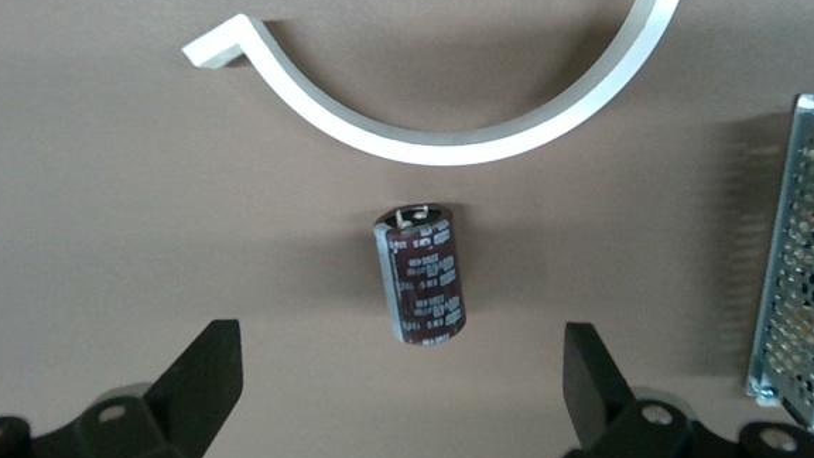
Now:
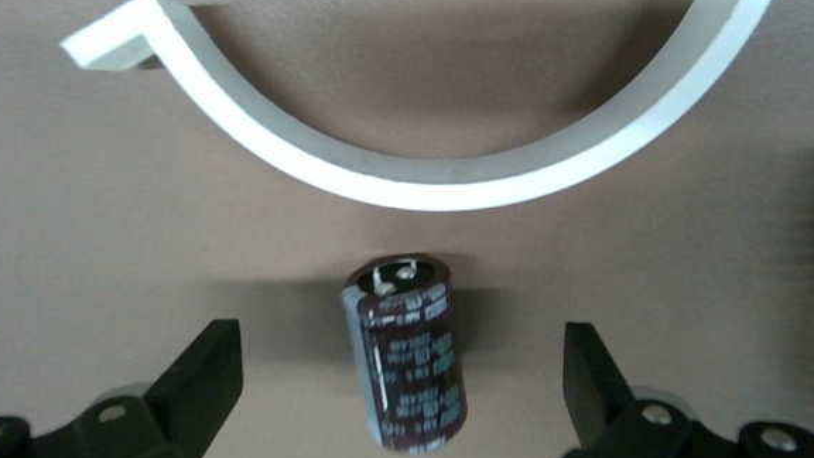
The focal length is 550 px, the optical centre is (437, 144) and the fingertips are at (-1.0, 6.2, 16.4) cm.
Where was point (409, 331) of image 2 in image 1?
[422, 251]
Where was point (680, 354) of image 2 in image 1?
[629, 281]
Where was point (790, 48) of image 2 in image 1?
[701, 48]
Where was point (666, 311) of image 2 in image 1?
[617, 248]
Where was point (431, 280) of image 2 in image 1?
[439, 217]
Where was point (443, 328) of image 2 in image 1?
[447, 252]
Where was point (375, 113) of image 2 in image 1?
[397, 98]
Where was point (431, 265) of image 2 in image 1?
[439, 210]
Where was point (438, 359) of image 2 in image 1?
[444, 274]
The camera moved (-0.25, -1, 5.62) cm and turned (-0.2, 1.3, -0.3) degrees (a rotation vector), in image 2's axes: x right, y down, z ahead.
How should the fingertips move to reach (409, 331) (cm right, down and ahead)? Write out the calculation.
Same point in image 1: (422, 251)
Lens distortion: small
With the camera's turn undone = (422, 251) rotated by (0.2, -1.3, 0.3) degrees = (409, 249)
Shift in y = 249 − 331 = -82 px
Pixels from centre = 249 − 144 = 105 px
Depth = (focal length × move down − pixels from centre × move ahead) ÷ shift = (550 × (-1) − 105 × 5.62) ÷ (-82) = (-550 − 590.1) ÷ (-82) = -1140.1 ÷ (-82) = 13.9 cm
Right of the camera = (x − centre x) × depth ÷ focal length = (409 − 437) × 13.9 ÷ 550 = -0.7 cm
Down from the camera = (y − centre y) × depth ÷ focal length = (331 − 144) × 13.9 ÷ 550 = 4.7 cm
From the fingertips = (right, down, depth) − fingertips = (-0.7, 4.7, 13.9) − (-1.0, 6.2, 16.4) = (0.3, -1.5, -2.5) cm
Between the fingers? maybe
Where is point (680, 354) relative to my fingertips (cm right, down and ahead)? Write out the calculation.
Same point in image 1: (629, 281)
Lens distortion: small
With the camera's turn undone = (629, 281) rotated by (0.2, -1.3, 0.3) degrees = (614, 279)
Shift in y = 279 − 354 = -75 px
Pixels from centre = 279 − 144 = 135 px
Depth = (focal length × move down − pixels from centre × move ahead) ÷ shift = (550 × (-1) − 135 × 5.62) ÷ (-75) = (-550 − 758.7) ÷ (-75) = -1308.7 ÷ (-75) = 17.4 cm
Right of the camera = (x − centre x) × depth ÷ focal length = (680 − 437) × 17.4 ÷ 550 = 7.7 cm
Down from the camera = (y − centre y) × depth ÷ focal length = (354 − 144) × 17.4 ÷ 550 = 6.6 cm
From the fingertips = (right, down, depth) − fingertips = (7.7, 6.6, 17.4) − (-1.0, 6.2, 16.4) = (8.7, 0.4, 1.0) cm
Between the fingers? no
